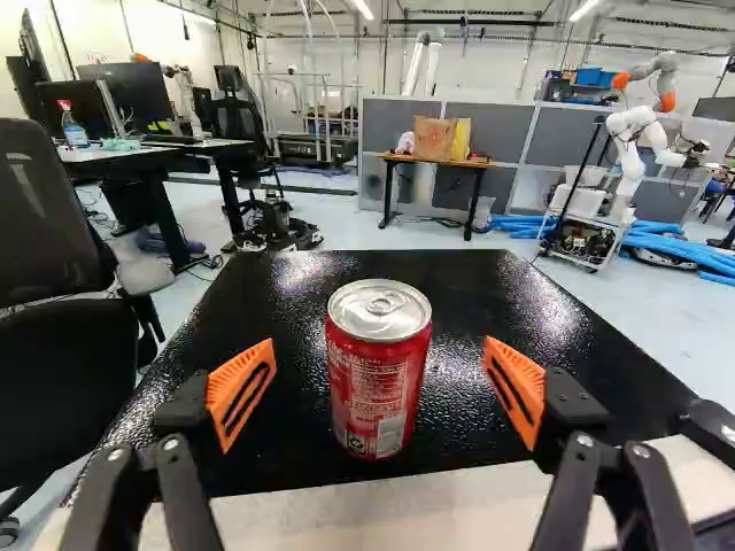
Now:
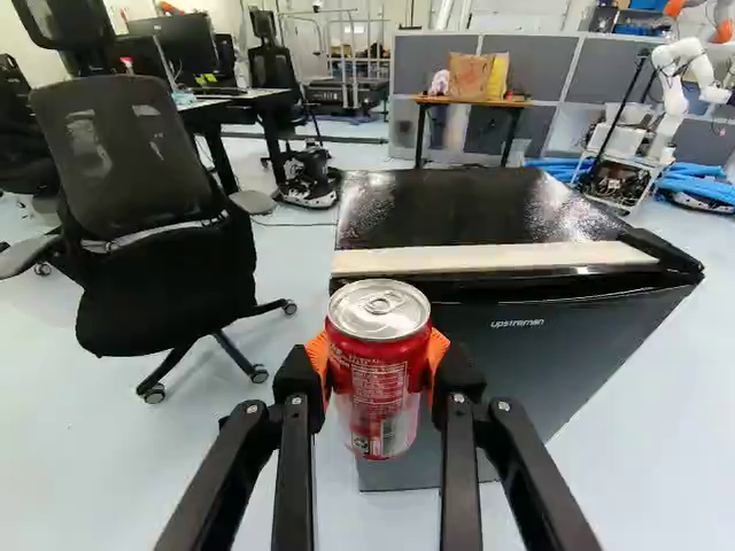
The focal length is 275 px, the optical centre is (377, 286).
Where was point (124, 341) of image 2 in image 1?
out of view
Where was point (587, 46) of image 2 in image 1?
[543, 114]
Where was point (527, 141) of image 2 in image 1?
[492, 199]
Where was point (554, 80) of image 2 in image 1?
[513, 144]
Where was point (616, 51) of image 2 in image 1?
[570, 118]
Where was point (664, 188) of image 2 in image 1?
[627, 245]
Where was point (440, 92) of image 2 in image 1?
[406, 151]
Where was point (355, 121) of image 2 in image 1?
[327, 173]
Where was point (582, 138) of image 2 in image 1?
[544, 198]
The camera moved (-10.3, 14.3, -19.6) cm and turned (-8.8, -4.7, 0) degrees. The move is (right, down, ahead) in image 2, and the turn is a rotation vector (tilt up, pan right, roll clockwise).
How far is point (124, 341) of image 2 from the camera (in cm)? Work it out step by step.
Match in image 1: out of view, so can't triangulate
Estimated depth ≈ 68.0 cm
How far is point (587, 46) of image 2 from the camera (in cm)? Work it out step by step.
Match in image 1: (543, 114)
Lens distortion: too large to triangulate
Estimated depth ≈ 226.3 cm
